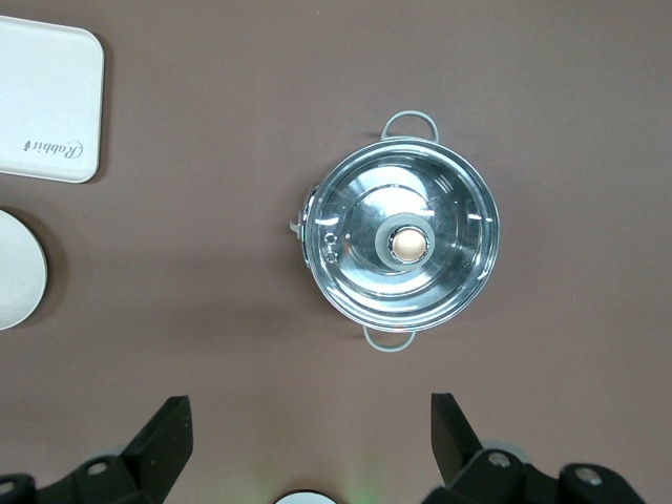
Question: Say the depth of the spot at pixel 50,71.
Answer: approx. 0.590 metres

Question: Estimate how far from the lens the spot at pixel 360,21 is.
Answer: approx. 0.586 metres

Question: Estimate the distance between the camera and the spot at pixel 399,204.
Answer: approx. 0.595 metres

